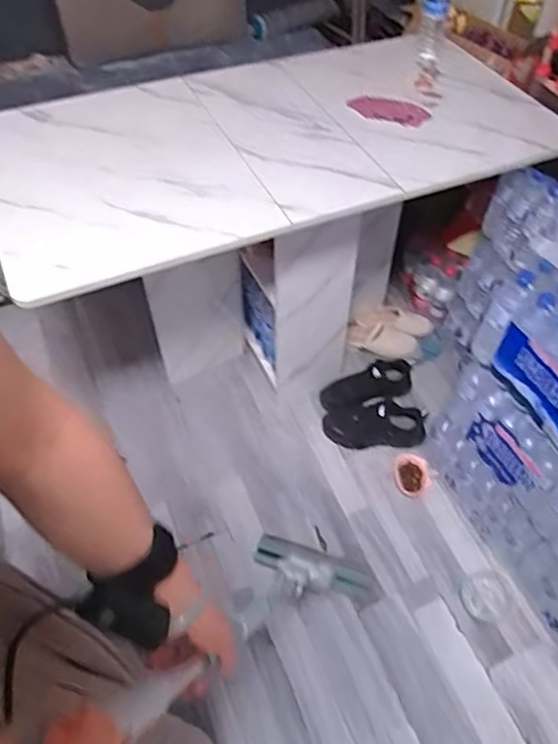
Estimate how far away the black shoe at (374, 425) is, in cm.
154.7
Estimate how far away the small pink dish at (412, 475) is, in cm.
147.9
